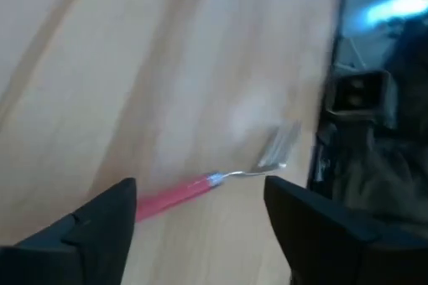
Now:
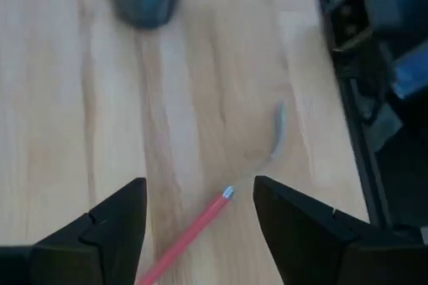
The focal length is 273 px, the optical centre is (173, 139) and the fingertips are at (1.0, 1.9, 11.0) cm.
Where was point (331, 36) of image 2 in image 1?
[331, 98]
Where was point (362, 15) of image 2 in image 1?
[372, 95]
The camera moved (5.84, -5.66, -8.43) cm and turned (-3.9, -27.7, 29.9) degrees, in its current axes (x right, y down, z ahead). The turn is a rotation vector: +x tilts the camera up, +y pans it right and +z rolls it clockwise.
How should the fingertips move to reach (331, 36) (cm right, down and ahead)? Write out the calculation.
In image 1: (331, 98)
Lens distortion: small
Corrected for the turn = (331, 98) rotated by (3.9, 27.7, -29.9) degrees = (517, -114)
Shift in x = 517 − 331 = 186 px
Pixels from centre = 517 − 173 = 344 px
Depth = (focal length × move right − pixels from centre × move ahead) / shift = (273 × 5.84 − 344 × (-8.43)) / 186 = (1594.32 − (-2899.92)) / 186 = 4494.24 / 186 = 24.2 cm
Right of the camera ≈ 14.3 cm
Down from the camera ≈ -9.3 cm
From the fingertips = (right, down, depth) − fingertips = (14.3, -9.3, 24.2) − (1.0, 1.9, 11.0) = (13.3, -11.2, 13.2) cm
Between the fingers? no
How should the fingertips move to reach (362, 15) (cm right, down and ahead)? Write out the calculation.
In image 1: (372, 95)
Lens distortion: small
Corrected for the turn = (372, 95) rotated by (3.9, 27.7, -29.9) degrees = (611, -183)
Shift in x = 611 − 362 = 249 px
Pixels from centre = 611 − 173 = 438 px
Depth = (focal length × move right − pixels from centre × move ahead) / shift = (273 × 5.84 − 438 × (-8.43)) / 249 = (1594.32 − (-3692.34)) / 249 = 5286.66 / 249 = 21.2 cm
Right of the camera ≈ 14.9 cm
Down from the camera ≈ -9.8 cm
From the fingertips = (right, down, depth) − fingertips = (14.9, -9.8, 21.2) − (1.0, 1.9, 11.0) = (13.9, -11.7, 10.2) cm
Between the fingers? no
